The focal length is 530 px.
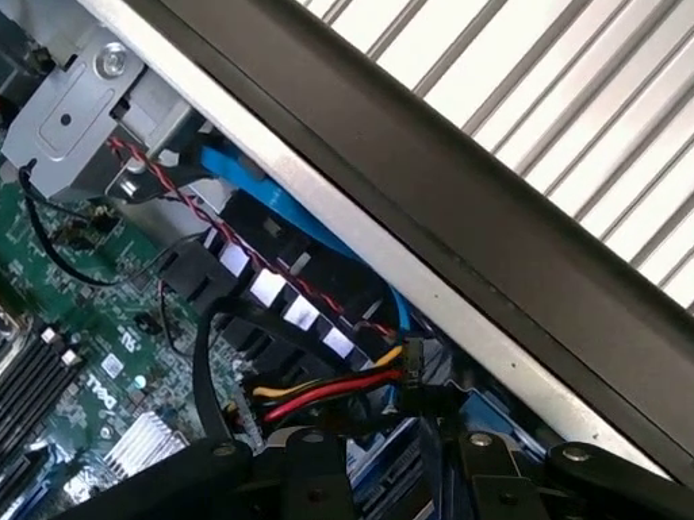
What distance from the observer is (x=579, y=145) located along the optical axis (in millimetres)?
316

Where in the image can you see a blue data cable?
(269, 195)

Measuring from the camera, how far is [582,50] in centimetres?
31.9

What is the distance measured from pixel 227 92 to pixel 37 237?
23.1cm

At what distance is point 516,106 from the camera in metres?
0.325

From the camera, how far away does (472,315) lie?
0.153 m

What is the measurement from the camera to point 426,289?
0.512 ft

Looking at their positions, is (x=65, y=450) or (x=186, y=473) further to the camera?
(x=65, y=450)

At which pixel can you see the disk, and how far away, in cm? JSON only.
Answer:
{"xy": [388, 499], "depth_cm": 17.3}

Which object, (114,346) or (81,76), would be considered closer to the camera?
(81,76)

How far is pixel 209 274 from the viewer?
252 millimetres

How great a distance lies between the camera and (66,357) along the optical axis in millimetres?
333

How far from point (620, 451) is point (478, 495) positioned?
8.0 centimetres

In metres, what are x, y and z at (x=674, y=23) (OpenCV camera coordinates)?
(0.192, -0.139, 0.308)

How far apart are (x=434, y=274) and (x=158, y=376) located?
0.244 metres

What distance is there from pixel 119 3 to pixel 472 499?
7.45 inches

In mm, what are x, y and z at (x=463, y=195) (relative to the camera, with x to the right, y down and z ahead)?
(34, -19, 154)

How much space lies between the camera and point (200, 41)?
0.575ft
